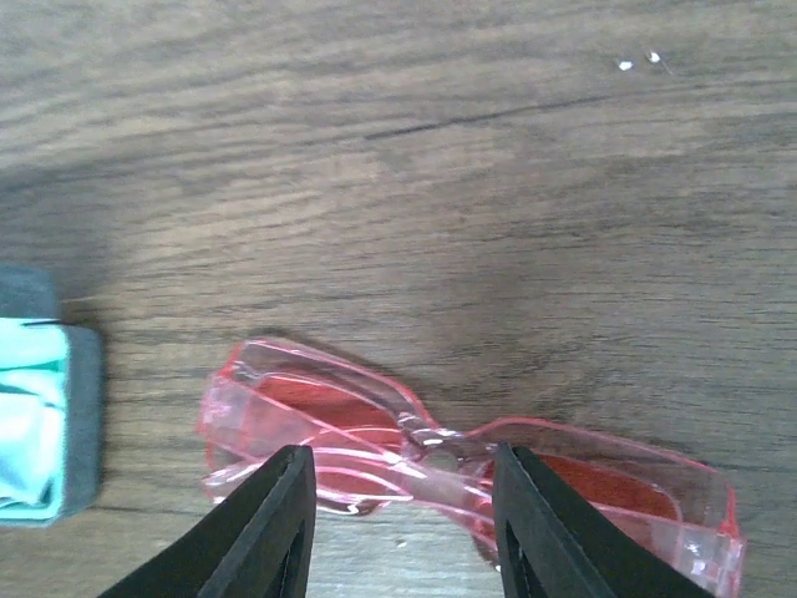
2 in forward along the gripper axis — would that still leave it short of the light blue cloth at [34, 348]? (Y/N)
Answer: Y
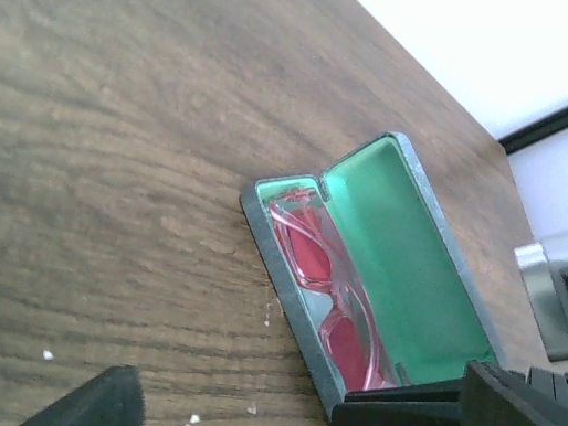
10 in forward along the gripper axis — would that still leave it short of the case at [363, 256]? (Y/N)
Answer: N
